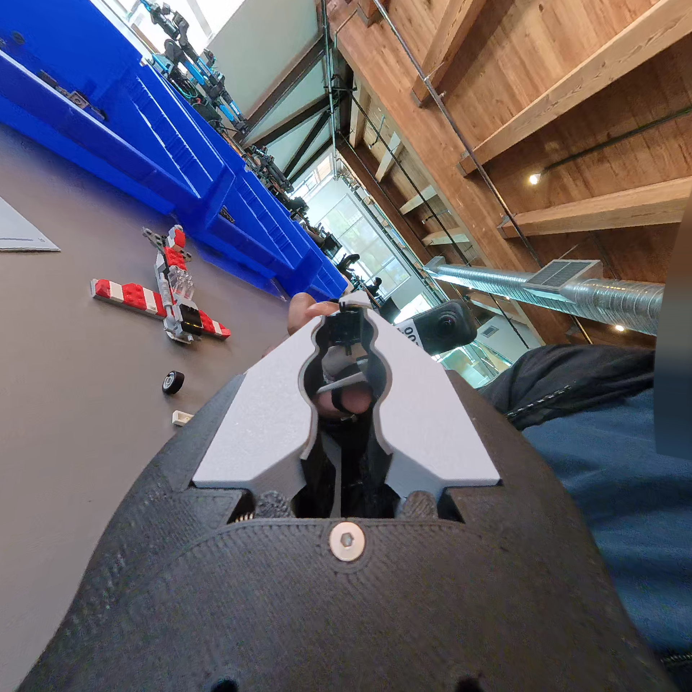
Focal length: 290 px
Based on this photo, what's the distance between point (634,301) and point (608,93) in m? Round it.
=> 1.8 m
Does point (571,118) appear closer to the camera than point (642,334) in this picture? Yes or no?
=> yes
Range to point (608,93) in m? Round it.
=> 2.4 m
